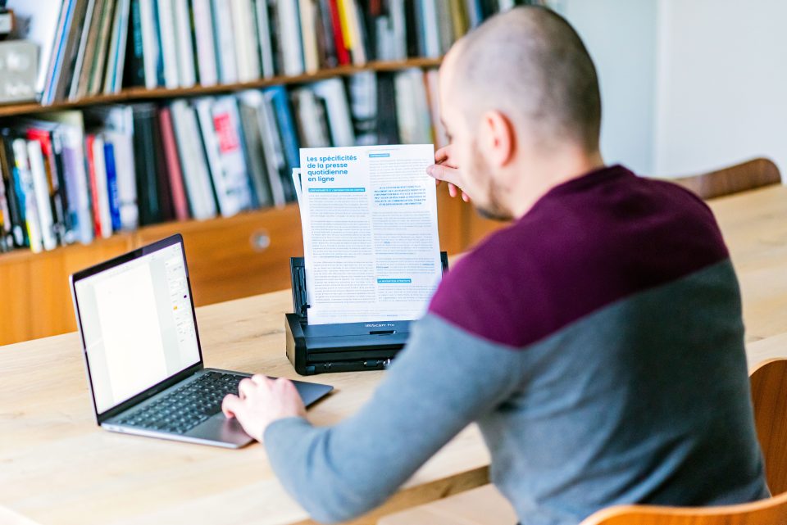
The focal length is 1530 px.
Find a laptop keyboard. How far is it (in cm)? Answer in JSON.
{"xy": [185, 405], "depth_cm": 207.5}
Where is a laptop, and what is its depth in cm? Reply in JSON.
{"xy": [154, 350], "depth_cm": 210.7}
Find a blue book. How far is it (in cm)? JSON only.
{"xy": [285, 135], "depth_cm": 371.3}
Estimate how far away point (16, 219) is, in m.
3.302
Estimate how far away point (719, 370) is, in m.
1.818
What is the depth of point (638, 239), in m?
1.757
